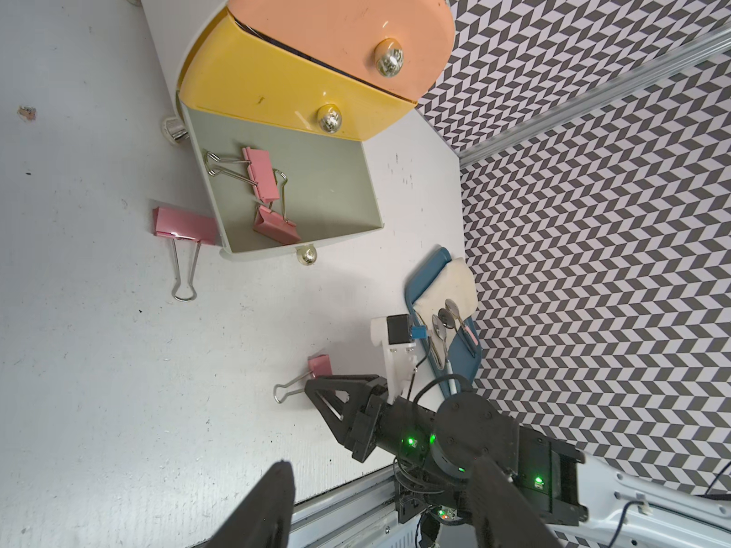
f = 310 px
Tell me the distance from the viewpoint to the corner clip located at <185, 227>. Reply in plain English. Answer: Depth: 30.2cm.
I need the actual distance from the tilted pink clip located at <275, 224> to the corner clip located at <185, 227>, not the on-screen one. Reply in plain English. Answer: Approximately 9.0cm.
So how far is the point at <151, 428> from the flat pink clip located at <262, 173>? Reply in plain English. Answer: Around 26.1cm, point to point.
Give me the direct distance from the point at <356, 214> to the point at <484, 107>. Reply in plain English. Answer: It's about 57.9cm.
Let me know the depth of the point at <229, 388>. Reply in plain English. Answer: It's about 31.9cm away.
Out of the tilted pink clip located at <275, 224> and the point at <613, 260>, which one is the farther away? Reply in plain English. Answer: Looks like the point at <613, 260>.
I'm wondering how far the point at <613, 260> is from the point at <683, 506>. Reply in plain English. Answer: Around 54.8cm.
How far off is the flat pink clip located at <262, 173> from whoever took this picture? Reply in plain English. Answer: Its depth is about 35.5cm.
